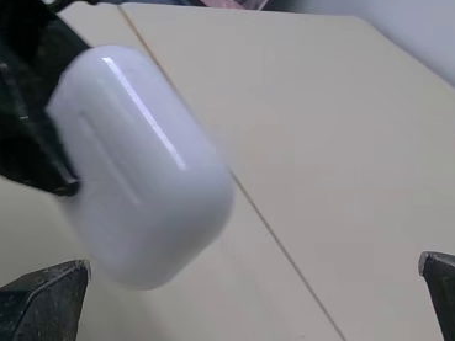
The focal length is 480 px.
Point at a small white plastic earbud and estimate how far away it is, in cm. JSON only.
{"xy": [151, 204], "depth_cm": 9.8}
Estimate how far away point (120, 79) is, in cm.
9.9
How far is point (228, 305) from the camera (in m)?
0.277
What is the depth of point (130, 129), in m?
0.096
